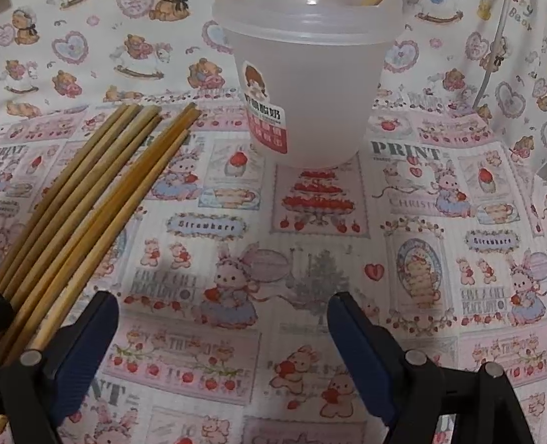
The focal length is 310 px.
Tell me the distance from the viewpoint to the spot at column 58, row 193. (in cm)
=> About 17.2 cm from the camera.
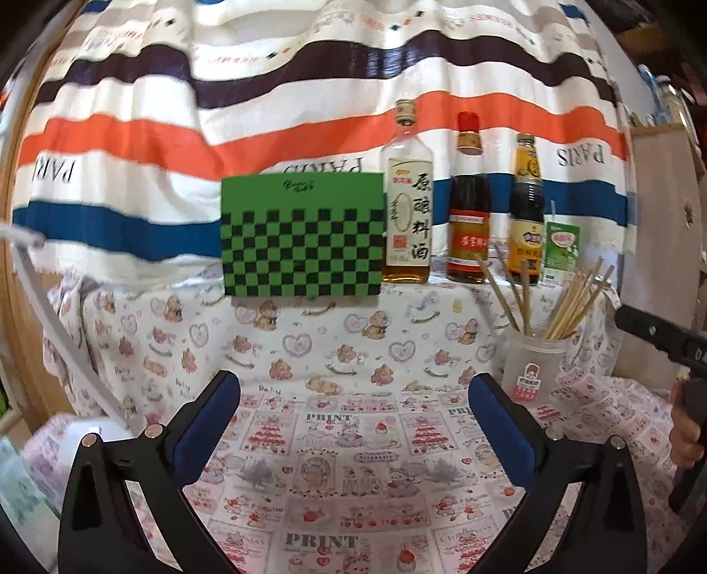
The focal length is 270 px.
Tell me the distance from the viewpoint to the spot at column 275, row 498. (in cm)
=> About 17.6 cm from the camera.
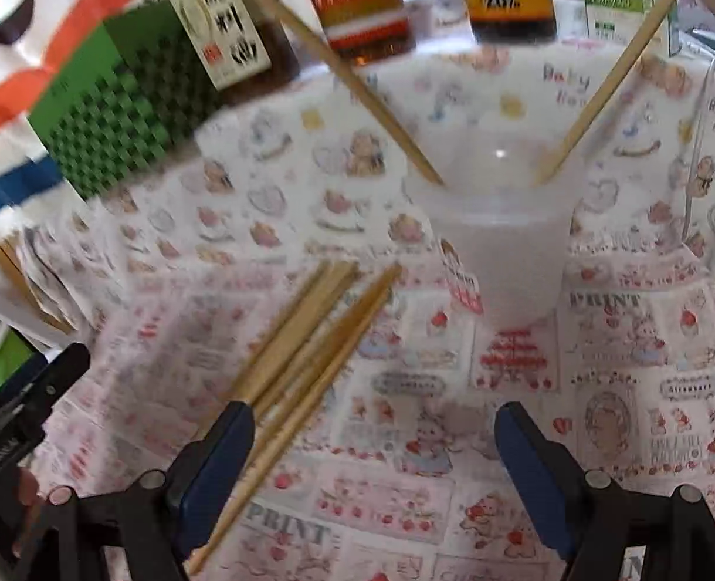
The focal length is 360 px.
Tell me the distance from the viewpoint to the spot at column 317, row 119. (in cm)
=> About 22.7 cm from the camera.
